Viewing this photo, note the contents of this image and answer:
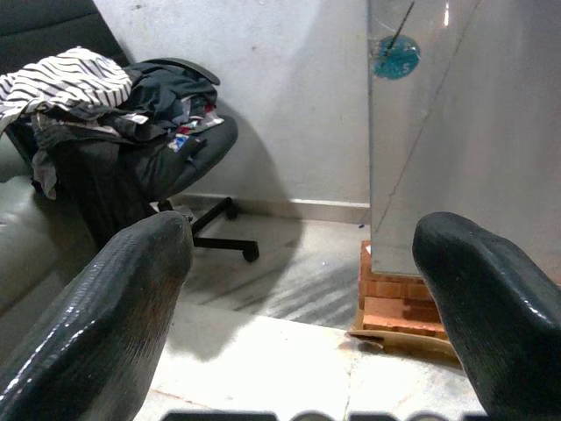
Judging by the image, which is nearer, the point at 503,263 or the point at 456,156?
the point at 503,263

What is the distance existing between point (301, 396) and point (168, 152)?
69.5 centimetres

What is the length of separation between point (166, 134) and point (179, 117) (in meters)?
0.117

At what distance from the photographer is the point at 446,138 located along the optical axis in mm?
625

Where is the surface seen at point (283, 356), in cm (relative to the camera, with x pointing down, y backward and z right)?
(39.3, -95.6, -0.1)

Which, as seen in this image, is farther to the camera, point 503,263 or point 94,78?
point 94,78

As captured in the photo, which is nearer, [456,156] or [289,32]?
[456,156]

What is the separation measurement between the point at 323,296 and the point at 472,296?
3.469ft

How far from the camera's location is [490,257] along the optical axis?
71 mm

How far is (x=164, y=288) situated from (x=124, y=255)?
0.048 ft

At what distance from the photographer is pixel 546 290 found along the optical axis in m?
0.062

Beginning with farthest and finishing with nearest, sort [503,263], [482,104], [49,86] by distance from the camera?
1. [49,86]
2. [482,104]
3. [503,263]

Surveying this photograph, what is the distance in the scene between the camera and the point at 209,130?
1077 millimetres

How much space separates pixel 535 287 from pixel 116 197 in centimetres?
89.7

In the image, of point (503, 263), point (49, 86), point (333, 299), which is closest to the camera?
point (503, 263)

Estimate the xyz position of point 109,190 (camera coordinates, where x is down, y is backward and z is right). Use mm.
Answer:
(-47, -831, -412)

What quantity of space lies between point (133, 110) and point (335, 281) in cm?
78.6

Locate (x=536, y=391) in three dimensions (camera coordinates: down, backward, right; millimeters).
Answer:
(31, -60, 43)

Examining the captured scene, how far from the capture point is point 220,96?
4.103 feet

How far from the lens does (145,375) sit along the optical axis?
7.4cm

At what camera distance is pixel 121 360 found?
63mm

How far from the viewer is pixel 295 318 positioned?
3.448 ft

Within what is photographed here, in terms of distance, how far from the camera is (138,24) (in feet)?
3.946
